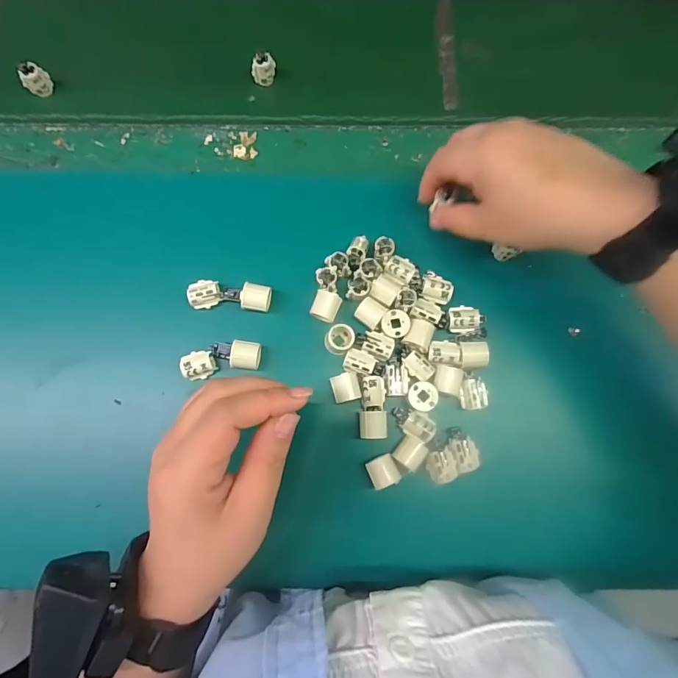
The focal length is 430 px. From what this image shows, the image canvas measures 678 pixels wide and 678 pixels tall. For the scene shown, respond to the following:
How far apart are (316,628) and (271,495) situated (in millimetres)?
65

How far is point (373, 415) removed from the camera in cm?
29.6

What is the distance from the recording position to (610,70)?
1.687ft

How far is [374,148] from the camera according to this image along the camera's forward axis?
0.358m

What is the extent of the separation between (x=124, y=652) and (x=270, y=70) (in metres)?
0.409

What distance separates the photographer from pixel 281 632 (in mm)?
211

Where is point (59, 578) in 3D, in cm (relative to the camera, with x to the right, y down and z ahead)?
(-12.7, 10.9, 19.8)

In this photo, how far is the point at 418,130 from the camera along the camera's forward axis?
362mm

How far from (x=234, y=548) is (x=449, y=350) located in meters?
0.185

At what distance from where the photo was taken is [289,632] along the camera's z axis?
21.0 centimetres

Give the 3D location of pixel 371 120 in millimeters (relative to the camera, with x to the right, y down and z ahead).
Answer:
(28, -186, 369)

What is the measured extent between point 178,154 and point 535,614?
39.0cm

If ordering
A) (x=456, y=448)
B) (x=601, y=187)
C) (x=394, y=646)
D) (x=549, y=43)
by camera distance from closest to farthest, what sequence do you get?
(x=394, y=646)
(x=601, y=187)
(x=456, y=448)
(x=549, y=43)

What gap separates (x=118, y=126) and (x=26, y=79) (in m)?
0.078

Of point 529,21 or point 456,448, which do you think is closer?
point 456,448

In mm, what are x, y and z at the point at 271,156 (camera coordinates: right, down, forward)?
(-55, -150, 357)

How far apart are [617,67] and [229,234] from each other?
1.634 ft

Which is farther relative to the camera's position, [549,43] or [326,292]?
[549,43]

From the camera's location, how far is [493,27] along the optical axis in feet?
1.909

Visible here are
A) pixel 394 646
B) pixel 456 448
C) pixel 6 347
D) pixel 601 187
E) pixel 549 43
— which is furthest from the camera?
pixel 549 43

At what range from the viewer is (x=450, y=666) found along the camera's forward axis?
0.189m

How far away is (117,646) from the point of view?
0.673 ft

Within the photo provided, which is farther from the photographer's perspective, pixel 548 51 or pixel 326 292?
pixel 548 51
